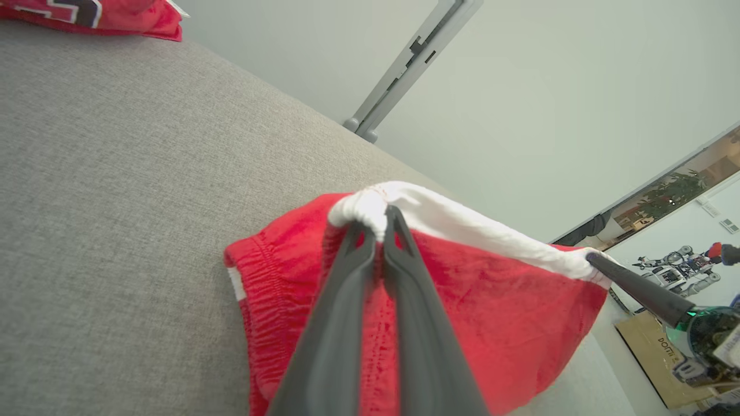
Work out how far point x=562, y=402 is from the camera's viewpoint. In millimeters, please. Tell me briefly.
Point x=562, y=402 sits 306 mm from the camera.
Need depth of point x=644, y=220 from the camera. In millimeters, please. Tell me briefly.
From the lens, point x=644, y=220 is about 3298 mm away.
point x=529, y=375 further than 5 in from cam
yes
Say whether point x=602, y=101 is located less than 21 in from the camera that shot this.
no
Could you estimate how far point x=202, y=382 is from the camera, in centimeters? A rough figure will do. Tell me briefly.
In this image, the depth of point x=202, y=382 is roughly 13 cm.
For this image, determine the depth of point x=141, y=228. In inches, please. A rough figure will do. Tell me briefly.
The estimated depth of point x=141, y=228 from the camera is 6 in.
